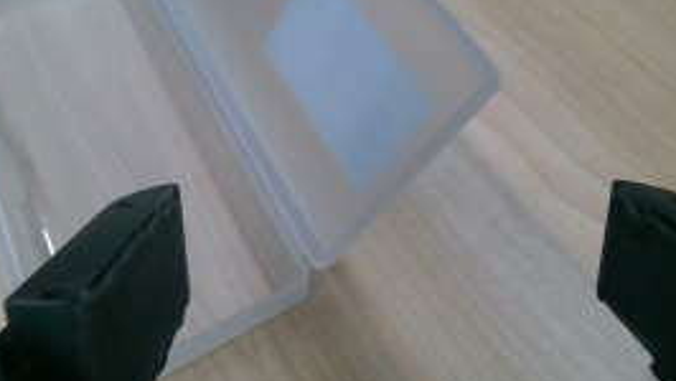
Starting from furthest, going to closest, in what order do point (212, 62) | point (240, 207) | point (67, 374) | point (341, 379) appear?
point (212, 62) > point (240, 207) > point (341, 379) > point (67, 374)

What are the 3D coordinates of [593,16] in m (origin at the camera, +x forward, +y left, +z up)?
(0.211, -0.100, 0.068)

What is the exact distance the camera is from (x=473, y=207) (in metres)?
0.18

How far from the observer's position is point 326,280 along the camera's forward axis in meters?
0.17

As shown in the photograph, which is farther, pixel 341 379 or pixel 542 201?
pixel 542 201

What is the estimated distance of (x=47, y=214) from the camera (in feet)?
0.57

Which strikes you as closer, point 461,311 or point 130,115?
point 461,311

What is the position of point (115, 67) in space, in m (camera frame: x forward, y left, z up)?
(0.200, 0.081, 0.045)

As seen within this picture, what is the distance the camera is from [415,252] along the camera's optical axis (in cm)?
17.0

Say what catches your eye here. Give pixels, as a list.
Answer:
- pale rectangular label [346, 69]

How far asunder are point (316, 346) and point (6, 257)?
0.321ft

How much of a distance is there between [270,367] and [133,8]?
0.14m

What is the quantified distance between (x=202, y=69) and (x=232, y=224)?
63 mm

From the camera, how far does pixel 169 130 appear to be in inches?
7.41

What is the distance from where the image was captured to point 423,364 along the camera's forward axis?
15.6 centimetres

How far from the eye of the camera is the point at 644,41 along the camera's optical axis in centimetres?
20.6

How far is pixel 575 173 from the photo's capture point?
0.18 metres

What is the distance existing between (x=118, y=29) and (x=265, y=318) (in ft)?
0.41
